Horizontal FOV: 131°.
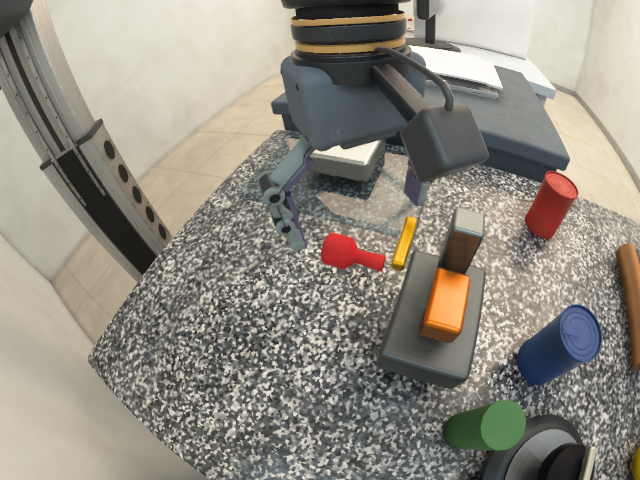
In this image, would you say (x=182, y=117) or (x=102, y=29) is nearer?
(x=102, y=29)

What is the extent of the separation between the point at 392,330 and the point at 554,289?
30.7 cm

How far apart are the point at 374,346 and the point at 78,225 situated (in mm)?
2398

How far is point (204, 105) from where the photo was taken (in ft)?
8.304

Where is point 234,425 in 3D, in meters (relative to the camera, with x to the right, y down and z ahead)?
(-0.102, 0.222, 0.274)

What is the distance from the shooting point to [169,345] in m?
0.348

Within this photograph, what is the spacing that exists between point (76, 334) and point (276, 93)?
2975 millimetres

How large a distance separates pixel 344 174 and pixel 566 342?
427 millimetres

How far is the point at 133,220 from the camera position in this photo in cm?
72.1

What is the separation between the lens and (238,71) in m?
2.777

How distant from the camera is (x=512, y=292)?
33.7cm

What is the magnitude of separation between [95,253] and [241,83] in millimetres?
2465

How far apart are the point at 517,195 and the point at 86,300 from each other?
6.981ft

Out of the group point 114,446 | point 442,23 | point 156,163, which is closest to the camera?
point 114,446

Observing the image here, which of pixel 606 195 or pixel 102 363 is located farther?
pixel 606 195

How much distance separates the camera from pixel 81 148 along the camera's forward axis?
50.5cm

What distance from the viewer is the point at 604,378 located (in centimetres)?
21.5

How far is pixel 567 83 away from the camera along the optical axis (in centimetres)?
261.2

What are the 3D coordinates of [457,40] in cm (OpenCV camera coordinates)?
(77.8, -112.9, 117.0)

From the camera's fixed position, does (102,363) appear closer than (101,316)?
Yes

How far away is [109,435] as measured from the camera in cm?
44.0

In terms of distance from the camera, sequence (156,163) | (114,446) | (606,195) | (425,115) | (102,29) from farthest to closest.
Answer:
1. (156,163)
2. (606,195)
3. (102,29)
4. (114,446)
5. (425,115)

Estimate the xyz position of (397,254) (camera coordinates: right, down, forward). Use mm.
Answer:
(67, 13, 236)
